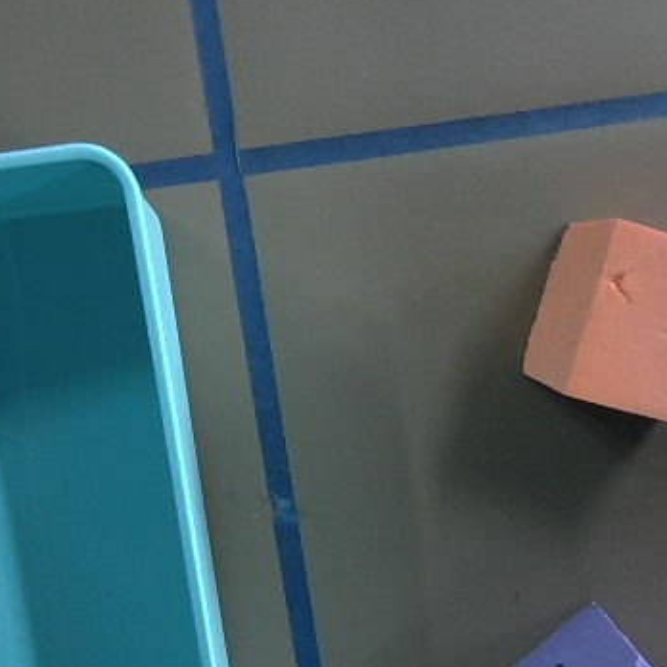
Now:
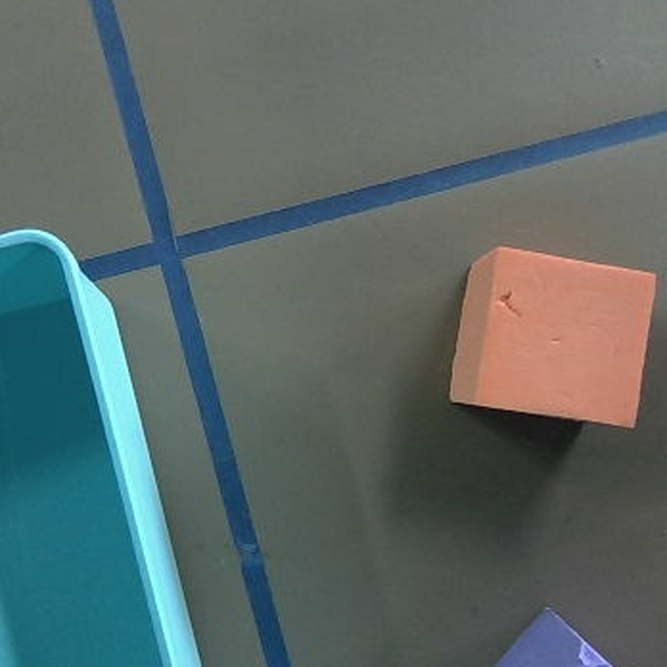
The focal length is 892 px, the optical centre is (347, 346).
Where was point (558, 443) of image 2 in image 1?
[633, 431]
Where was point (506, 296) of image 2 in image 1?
[619, 276]
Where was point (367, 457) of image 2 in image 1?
[423, 422]
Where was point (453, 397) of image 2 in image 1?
[527, 371]
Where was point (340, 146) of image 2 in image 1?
[439, 68]
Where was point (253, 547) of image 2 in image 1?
[289, 503]
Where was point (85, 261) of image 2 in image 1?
[137, 171]
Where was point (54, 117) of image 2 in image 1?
out of view
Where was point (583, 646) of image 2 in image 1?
[639, 662]
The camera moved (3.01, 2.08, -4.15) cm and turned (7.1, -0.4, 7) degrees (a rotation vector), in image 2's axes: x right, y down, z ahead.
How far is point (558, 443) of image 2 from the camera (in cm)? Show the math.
Same point in image 1: (633, 431)
Lens distortion: small
Corrected for the turn = (633, 431) rotated by (-7.1, 0.4, -7) degrees = (660, 508)
Shift in x = 660 - 558 = 102 px
Pixels from centre = 660 - 347 = 313 px
Depth = (focal length * move right - pixels from centre * move ahead) / shift = (892 * 3.01 - 313 * (-4.15)) / 102 = (2684.92 - (-1298.95)) / 102 = 3983.87 / 102 = 39.1 cm
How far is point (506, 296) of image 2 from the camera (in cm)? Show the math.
Same point in image 1: (619, 276)
Lens distortion: small
Corrected for the turn = (619, 276) rotated by (-7.1, 0.4, -7) degrees = (621, 353)
Shift in x = 621 - 506 = 115 px
Pixels from centre = 621 - 347 = 274 px
Depth = (focal length * move right - pixels from centre * move ahead) / shift = (892 * 3.01 - 274 * (-4.15)) / 115 = (2684.92 - (-1137.1)) / 115 = 3822.02 / 115 = 33.2 cm
